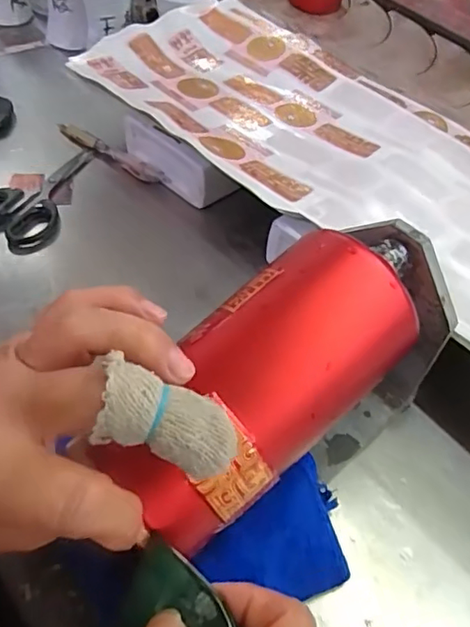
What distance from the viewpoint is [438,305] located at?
1.016 ft

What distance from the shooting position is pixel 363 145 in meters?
0.473

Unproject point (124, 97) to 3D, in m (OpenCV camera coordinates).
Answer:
(-0.095, -0.196, 0.487)

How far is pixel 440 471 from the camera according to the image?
1.163 ft

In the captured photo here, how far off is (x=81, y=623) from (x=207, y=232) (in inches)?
11.87

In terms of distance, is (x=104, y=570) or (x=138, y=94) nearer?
(x=104, y=570)

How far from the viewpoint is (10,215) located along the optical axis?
46.4cm

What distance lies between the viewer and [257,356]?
10.35 inches

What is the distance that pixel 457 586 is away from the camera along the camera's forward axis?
313 mm

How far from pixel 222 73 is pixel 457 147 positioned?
24.7cm

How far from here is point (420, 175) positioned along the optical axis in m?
0.454

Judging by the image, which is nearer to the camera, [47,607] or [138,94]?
[47,607]

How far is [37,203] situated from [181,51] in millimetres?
235

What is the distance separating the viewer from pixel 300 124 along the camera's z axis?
49.9 centimetres

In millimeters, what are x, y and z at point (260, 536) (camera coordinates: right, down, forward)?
(15, 109, 282)

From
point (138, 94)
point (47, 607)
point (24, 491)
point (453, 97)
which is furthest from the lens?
point (453, 97)

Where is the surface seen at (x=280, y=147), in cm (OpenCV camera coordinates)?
(4.4, -15.0, 47.1)

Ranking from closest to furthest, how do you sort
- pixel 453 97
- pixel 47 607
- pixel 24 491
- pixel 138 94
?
pixel 24 491
pixel 47 607
pixel 138 94
pixel 453 97

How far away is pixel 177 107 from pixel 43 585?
1.263 ft

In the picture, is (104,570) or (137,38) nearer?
(104,570)

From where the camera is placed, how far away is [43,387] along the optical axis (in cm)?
20.0

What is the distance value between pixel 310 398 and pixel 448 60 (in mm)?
564

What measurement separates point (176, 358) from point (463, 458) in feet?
0.811
